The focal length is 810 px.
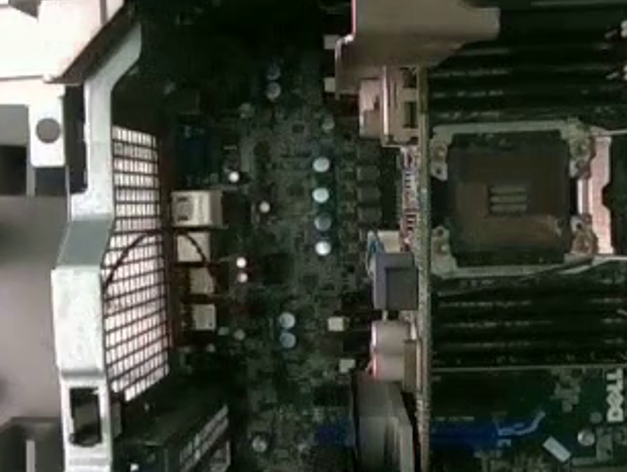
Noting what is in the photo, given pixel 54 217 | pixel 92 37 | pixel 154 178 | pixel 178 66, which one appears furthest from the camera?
pixel 54 217

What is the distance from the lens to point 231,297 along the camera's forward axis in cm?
40.8

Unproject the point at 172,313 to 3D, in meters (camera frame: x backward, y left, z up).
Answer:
(-0.385, 0.066, -0.036)

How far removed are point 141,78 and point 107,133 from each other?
4.3cm

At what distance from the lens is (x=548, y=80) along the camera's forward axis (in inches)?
15.20

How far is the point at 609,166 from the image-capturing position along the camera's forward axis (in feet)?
1.23

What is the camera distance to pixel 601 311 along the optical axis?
38.7cm

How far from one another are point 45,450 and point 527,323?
25.3cm

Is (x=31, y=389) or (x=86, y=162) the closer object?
(x=86, y=162)

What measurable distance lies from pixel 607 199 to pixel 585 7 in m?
0.09

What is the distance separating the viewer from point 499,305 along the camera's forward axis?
39.4cm

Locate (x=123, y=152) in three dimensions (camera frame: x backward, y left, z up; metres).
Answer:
(-0.337, 0.078, 0.035)

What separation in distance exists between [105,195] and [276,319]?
0.497 feet

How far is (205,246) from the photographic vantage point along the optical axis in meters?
0.39

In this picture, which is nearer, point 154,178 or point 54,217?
point 154,178

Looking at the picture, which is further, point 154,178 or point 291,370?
point 291,370

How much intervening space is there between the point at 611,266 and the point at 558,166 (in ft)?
0.18

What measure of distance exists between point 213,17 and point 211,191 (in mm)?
80

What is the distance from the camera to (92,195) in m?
0.28

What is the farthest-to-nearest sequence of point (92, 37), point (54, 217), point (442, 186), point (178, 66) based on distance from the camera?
point (54, 217) > point (442, 186) > point (178, 66) > point (92, 37)

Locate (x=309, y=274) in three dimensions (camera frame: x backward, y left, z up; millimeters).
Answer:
(-406, 2, -19)

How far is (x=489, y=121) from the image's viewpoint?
39.1 centimetres

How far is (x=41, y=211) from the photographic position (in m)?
0.44
